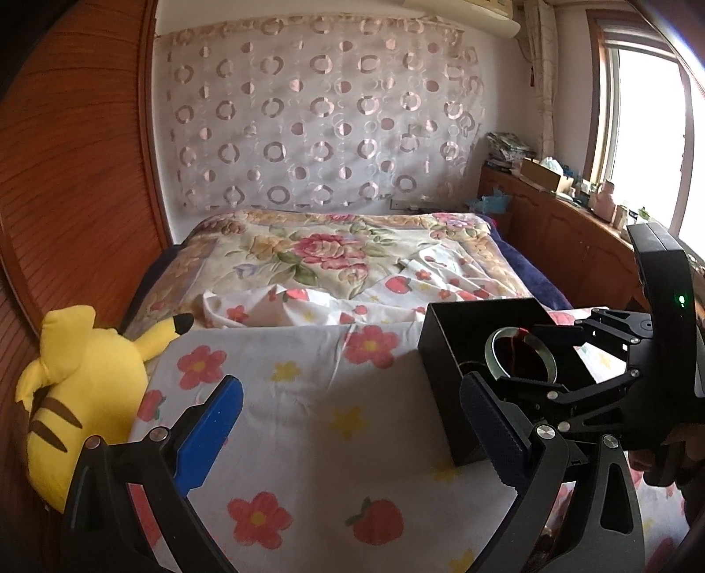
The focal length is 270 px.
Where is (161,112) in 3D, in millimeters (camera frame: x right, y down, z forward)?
(-1340, -1315, 1197)

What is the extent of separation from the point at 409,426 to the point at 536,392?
10.2cm

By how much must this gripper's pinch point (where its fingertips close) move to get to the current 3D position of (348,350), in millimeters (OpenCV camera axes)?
(-3, 14, 126)

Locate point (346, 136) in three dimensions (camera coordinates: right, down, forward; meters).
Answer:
(-0.041, -1.110, 1.611)

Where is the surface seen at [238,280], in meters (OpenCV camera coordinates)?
(-0.345, -0.057, 0.773)

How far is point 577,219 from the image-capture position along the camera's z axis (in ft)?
3.468

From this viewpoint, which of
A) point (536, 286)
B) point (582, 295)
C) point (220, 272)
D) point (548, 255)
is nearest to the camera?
point (220, 272)

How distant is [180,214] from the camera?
171.4cm

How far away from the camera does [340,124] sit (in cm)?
155.3

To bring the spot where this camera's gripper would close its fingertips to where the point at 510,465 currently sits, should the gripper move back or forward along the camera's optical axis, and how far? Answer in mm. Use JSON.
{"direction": "back", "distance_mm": 69}

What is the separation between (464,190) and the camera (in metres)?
1.913

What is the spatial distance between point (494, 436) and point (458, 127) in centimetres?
214.7

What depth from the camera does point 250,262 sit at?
0.871 metres

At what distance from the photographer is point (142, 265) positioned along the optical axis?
0.769 meters

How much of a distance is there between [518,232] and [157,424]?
6.583 ft

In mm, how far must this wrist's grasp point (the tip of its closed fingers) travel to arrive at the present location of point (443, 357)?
95

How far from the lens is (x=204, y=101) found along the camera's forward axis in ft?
4.117

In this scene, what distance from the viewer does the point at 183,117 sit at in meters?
1.283

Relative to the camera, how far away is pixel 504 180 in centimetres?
161.7

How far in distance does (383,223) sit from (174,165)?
5.208 feet

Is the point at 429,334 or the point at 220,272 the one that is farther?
the point at 220,272

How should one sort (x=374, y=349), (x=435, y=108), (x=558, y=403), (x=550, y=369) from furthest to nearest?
(x=435, y=108) → (x=374, y=349) → (x=550, y=369) → (x=558, y=403)

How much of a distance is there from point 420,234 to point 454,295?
0.497 meters

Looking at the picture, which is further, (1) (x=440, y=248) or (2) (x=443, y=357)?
(1) (x=440, y=248)

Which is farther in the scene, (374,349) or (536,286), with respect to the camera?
(536,286)

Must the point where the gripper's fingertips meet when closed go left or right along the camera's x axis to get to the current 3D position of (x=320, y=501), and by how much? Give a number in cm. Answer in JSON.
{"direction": "left", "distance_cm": 2.1}

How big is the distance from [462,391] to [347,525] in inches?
4.78
